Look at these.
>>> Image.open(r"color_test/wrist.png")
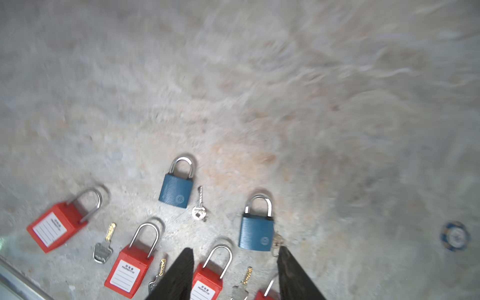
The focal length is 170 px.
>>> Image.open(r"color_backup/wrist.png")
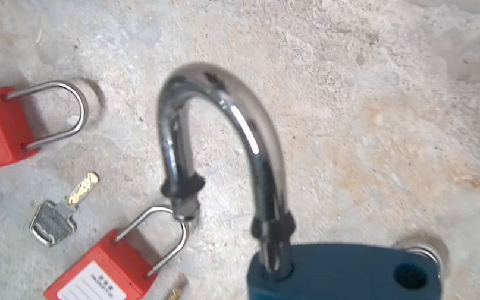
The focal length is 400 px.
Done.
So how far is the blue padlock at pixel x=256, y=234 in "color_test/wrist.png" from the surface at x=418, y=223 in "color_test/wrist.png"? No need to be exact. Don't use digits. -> twenty-four centimetres
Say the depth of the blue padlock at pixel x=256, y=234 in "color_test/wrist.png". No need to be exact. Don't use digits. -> twenty-two centimetres
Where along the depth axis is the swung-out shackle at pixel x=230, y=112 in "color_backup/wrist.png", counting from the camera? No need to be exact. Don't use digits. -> seven centimetres
